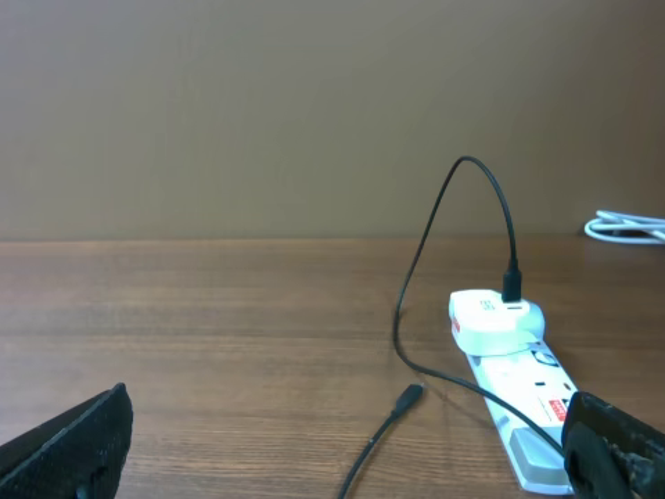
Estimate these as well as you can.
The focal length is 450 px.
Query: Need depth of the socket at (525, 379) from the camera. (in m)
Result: 0.322
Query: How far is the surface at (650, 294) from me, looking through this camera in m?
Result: 0.460
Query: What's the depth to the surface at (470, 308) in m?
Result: 0.355
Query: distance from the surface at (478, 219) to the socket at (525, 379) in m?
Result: 0.331
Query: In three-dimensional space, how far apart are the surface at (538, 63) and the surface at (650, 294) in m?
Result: 0.293
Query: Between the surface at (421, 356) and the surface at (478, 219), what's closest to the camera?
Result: surface at (421, 356)
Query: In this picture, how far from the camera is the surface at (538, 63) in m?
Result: 0.526
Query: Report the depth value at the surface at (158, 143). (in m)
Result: 0.601
